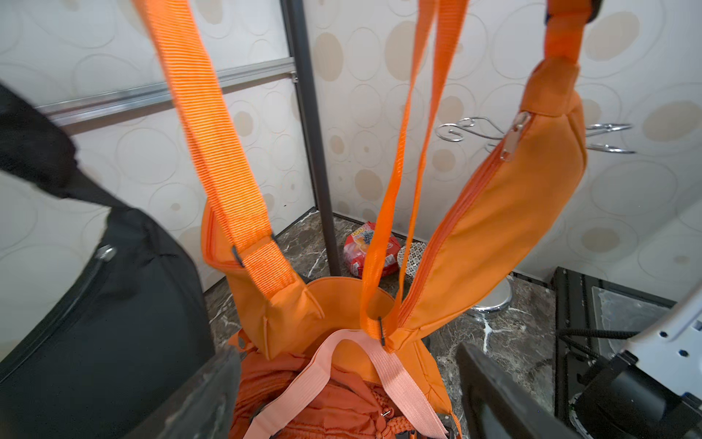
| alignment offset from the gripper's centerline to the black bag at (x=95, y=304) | left by 0.189 m, down by 0.048 m |
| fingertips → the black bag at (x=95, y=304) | 0.209 m |
